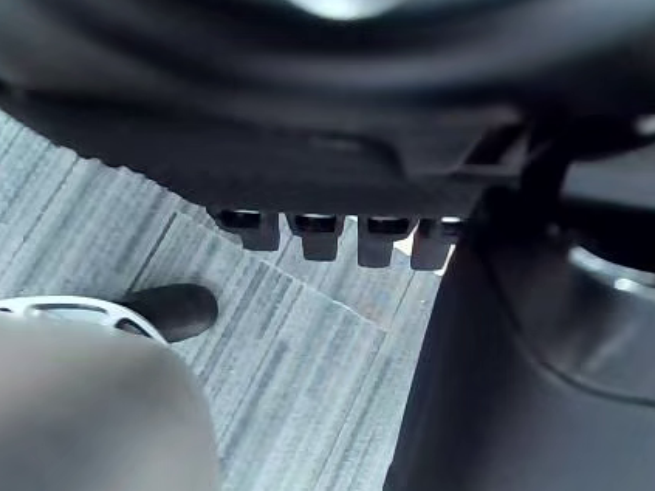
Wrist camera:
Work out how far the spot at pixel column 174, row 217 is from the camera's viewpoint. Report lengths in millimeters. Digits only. 586
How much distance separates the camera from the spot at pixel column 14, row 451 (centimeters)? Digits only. 9.7
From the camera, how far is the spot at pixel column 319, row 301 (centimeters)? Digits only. 61.5
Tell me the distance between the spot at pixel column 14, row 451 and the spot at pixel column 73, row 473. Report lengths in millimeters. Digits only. 21
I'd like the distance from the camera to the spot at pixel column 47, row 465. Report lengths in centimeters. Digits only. 9.9
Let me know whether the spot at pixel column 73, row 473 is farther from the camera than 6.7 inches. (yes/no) no
